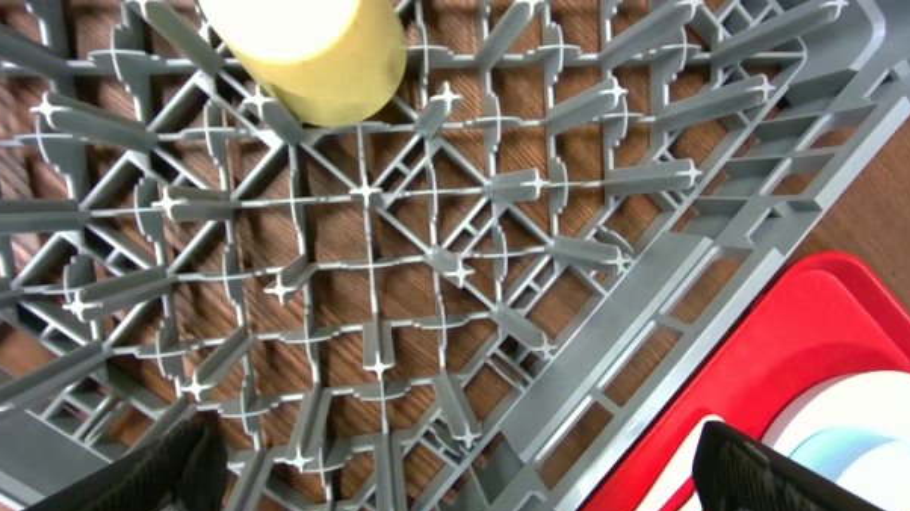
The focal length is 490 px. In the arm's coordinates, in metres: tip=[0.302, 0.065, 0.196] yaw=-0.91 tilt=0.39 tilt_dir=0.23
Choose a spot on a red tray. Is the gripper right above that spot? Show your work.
Red tray: at (827, 327)
Going straight down, the gripper lands at: (399, 293)
Gap right in the picture ≈ 0.314 m
Gap up in the picture ≈ -0.028 m
Picture right, in the arm's axes = (cos(yaw), sin(yaw)) = (cos(-0.91), sin(-0.91)) = (0.614, -0.790)
Picture up, in the arm's axes = (-sin(yaw), cos(yaw)) = (0.790, 0.614)
Move = gap right × picture right + gap up × picture up = 0.314 × (0.614, -0.790) + (-0.028) × (0.790, 0.614) = (0.171, -0.265) m
Target = tip + move = (0.302, 0.065) + (0.171, -0.265) = (0.473, -0.200) m
Distance to move = √(0.171² + (-0.265)²) = 0.315 m
Lined up (within 0.02 m)? 0.315 ≥ 0.02, so no
